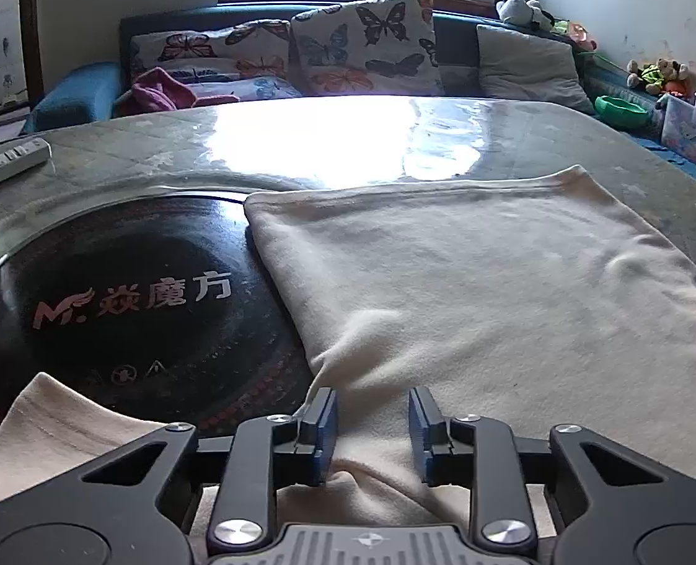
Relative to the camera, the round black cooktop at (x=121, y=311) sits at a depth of 21.2 cm.
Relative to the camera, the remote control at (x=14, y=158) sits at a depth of 33.1 cm.
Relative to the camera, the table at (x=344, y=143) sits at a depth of 39.6 cm.
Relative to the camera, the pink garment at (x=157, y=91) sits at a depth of 123.8 cm.
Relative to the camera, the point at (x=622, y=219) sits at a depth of 31.5 cm.
